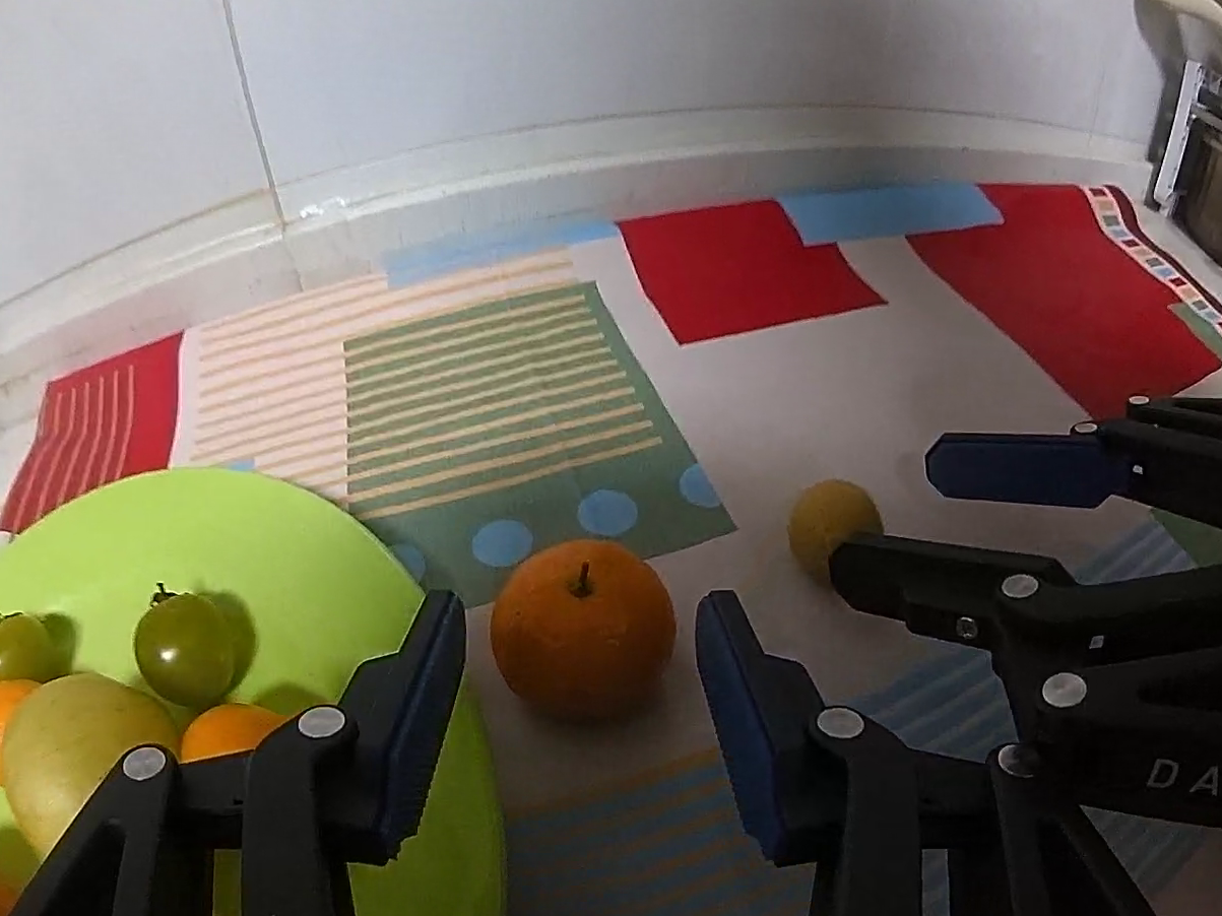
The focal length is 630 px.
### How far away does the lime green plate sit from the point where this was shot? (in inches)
About 5.8 inches

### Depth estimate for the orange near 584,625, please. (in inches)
About 4.7 inches

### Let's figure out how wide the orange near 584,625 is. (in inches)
About 1.5 inches

